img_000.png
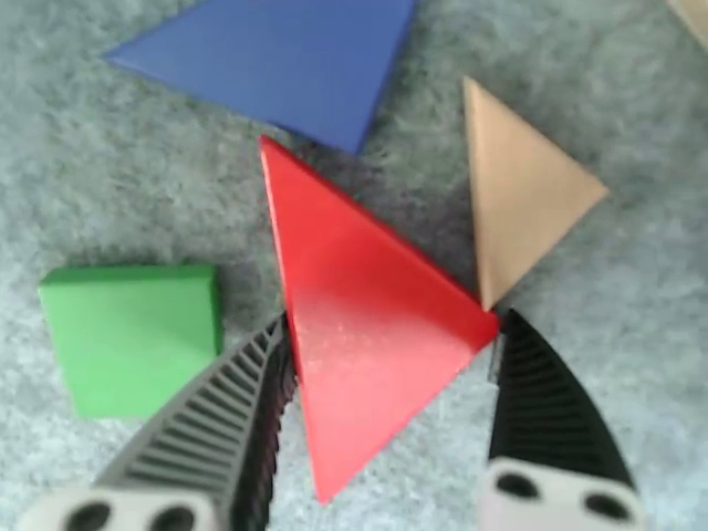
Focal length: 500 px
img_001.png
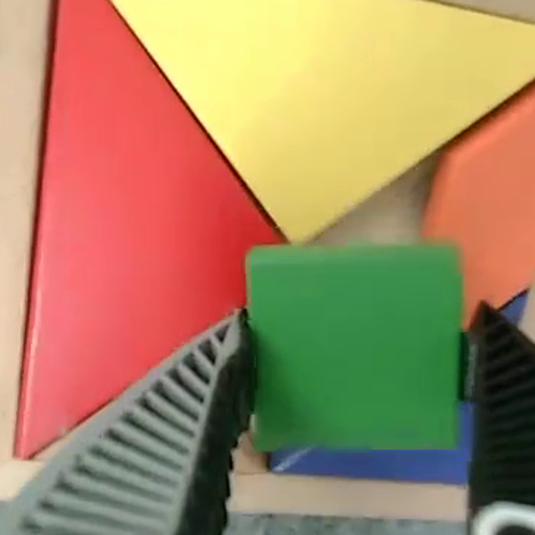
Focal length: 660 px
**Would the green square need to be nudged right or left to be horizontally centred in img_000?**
Right

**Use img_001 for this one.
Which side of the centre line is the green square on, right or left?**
Right

